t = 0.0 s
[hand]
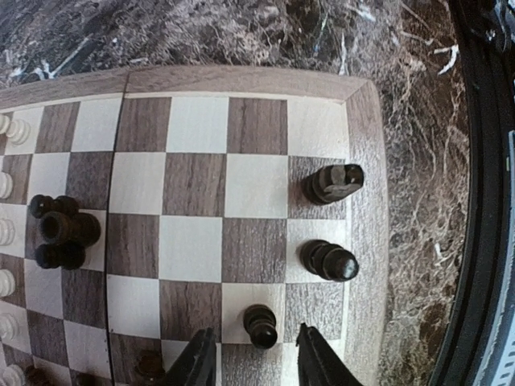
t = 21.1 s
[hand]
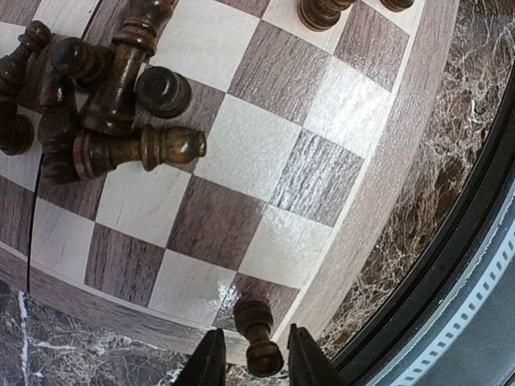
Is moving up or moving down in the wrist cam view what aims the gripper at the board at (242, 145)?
Up, as the camera sees it.
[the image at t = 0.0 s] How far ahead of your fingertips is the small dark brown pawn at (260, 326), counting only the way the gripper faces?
0.007 m from the fingertips.
